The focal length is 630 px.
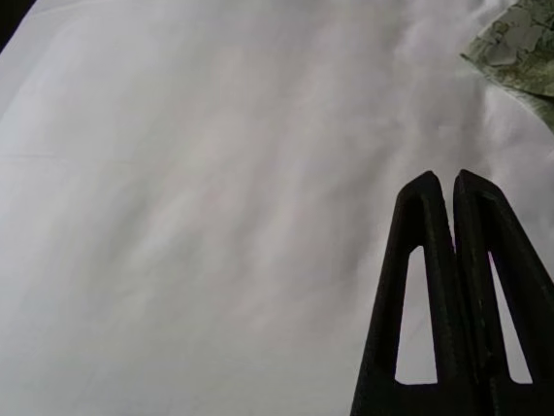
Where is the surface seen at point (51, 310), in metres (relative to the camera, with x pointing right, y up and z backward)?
(-0.116, -0.055, -0.356)

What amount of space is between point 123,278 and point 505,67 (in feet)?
0.956

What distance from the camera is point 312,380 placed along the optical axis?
32.5 centimetres

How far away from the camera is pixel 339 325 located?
13.31 inches

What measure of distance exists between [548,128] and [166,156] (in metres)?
0.253

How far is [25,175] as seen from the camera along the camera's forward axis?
38.5 cm

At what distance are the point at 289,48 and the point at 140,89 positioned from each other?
109 millimetres

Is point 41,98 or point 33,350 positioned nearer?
point 33,350

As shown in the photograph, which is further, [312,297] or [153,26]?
[153,26]

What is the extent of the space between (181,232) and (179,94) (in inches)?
4.11

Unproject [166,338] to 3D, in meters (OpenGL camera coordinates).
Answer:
(-0.057, -0.070, -0.348)

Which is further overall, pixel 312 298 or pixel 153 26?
pixel 153 26

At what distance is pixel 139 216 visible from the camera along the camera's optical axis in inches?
15.25

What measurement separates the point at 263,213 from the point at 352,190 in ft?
0.182

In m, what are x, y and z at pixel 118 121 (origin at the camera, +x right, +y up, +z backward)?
(-0.096, 0.054, -0.418)

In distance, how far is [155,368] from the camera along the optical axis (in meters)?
0.340

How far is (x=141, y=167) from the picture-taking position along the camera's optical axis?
402 millimetres

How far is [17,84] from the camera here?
428mm

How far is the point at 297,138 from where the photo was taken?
16.16 inches

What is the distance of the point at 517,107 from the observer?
1.382ft

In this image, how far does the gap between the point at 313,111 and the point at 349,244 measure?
0.106 m
